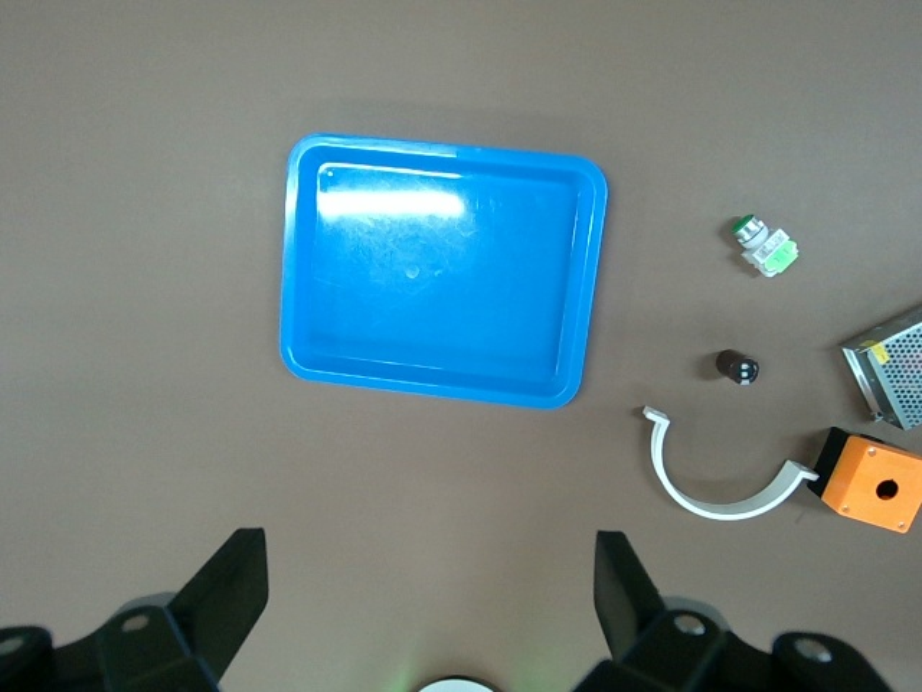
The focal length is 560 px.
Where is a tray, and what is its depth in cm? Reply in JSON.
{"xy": [440, 263], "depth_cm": 61.6}
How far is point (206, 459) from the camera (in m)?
0.682
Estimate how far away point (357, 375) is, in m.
0.622
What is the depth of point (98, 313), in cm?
65.9
